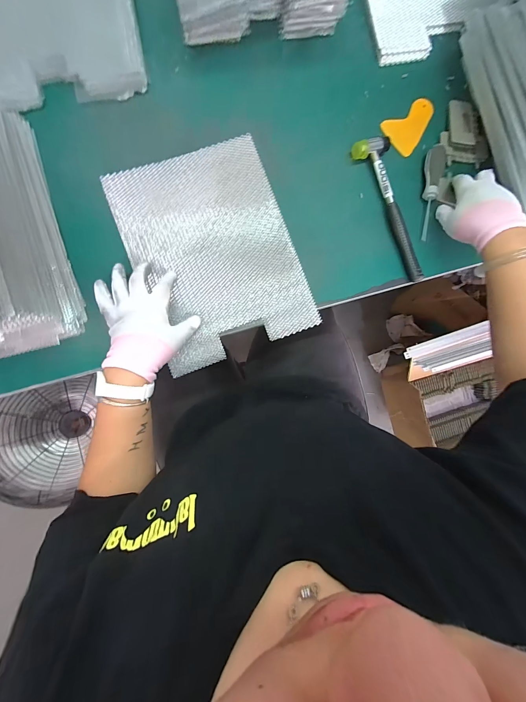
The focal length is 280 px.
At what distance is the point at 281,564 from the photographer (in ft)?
0.714

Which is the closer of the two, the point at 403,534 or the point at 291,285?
the point at 403,534

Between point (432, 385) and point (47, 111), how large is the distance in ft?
3.659

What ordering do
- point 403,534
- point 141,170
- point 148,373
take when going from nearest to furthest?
1. point 403,534
2. point 148,373
3. point 141,170

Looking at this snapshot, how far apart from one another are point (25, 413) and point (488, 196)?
1.100 m

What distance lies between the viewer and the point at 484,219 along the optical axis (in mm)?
381

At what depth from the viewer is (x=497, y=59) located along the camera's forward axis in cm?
39.2

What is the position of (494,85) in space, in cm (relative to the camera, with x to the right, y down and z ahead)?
(33.5, -38.5, 40.6)

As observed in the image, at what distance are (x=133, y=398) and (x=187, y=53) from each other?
21.87 inches

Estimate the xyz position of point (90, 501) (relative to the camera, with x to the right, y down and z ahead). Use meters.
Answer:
(-0.205, 0.178, 0.332)

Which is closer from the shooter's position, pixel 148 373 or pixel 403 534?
pixel 403 534

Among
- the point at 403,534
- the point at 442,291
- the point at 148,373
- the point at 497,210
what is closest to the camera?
the point at 403,534

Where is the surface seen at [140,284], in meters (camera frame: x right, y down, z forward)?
(-0.171, -0.093, 0.392)

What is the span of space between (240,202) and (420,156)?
0.318 m

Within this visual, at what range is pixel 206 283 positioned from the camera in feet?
1.461

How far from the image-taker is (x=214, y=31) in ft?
1.440

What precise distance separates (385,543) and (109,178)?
571 millimetres

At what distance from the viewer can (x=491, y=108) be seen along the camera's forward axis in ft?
1.385

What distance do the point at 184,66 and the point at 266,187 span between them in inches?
9.35

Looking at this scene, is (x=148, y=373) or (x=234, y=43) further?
(x=234, y=43)

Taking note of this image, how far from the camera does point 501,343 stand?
1.232 ft

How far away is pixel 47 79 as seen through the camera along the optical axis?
0.428 metres

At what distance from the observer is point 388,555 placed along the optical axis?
20.4cm
